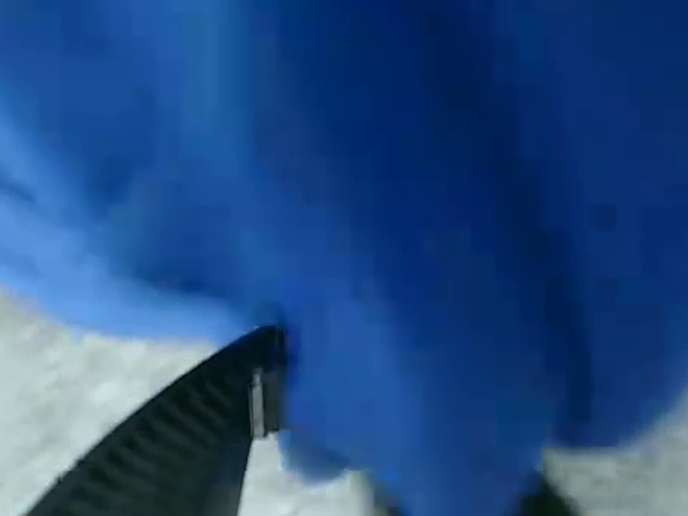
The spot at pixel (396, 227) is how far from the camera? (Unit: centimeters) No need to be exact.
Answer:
12
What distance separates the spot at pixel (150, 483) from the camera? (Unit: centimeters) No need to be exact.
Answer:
9
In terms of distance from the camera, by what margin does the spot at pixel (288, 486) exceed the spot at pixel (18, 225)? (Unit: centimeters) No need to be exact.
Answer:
3
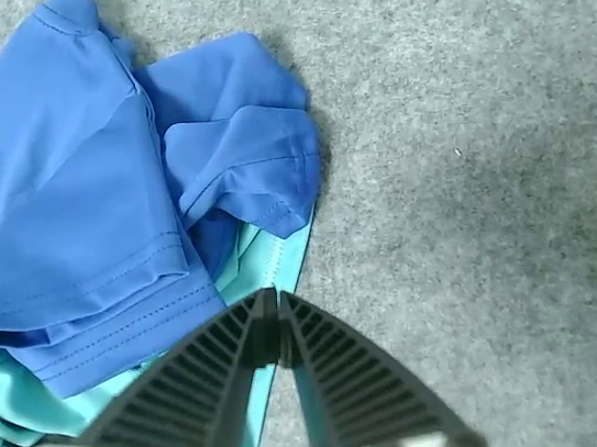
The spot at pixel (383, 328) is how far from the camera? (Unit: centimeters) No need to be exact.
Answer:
18
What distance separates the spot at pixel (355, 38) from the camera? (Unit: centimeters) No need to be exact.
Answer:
18
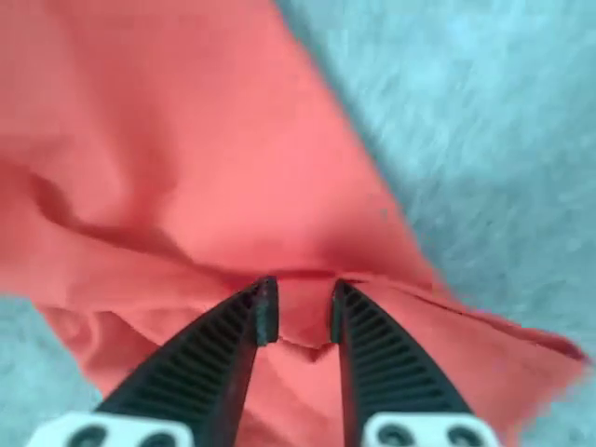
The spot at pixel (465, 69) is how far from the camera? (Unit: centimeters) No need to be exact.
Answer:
13
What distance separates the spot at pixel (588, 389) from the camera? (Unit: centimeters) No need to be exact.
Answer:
20
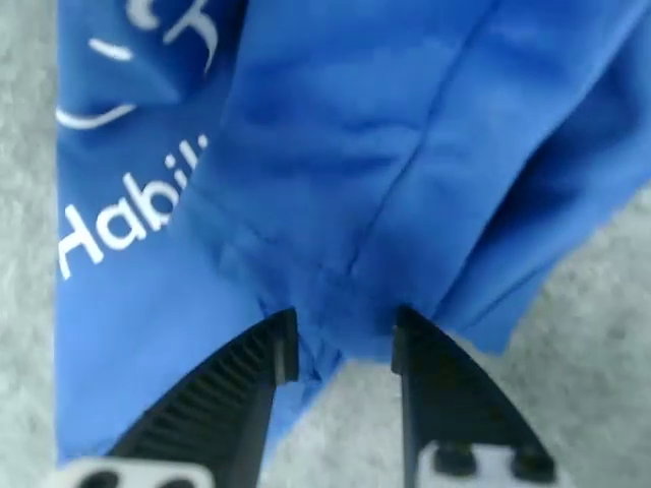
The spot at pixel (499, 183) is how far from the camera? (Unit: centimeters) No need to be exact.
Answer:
13
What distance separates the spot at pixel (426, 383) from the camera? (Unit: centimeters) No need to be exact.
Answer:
10
